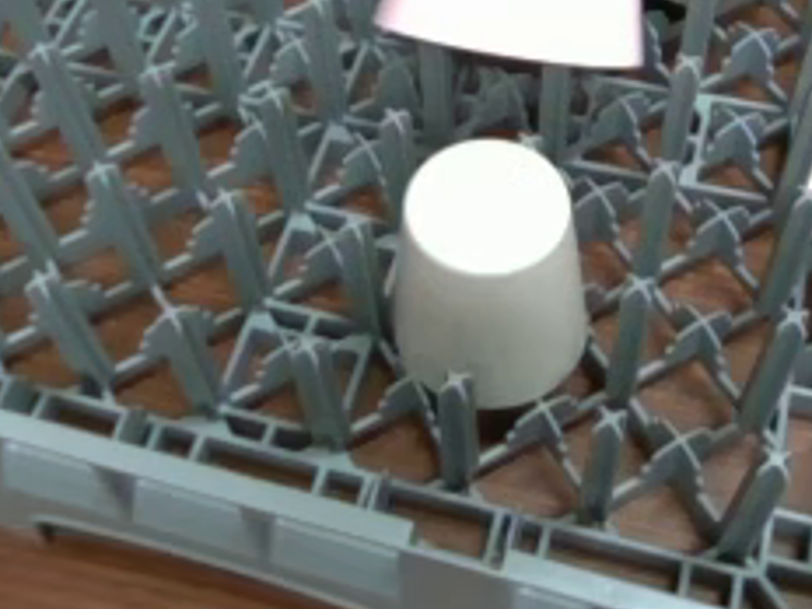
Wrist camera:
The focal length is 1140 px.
Taking the camera as the origin, where is the cup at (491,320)? Express it as x, y, z in cm along x right, y down, z forward.
(3.2, 2.1, 39.5)

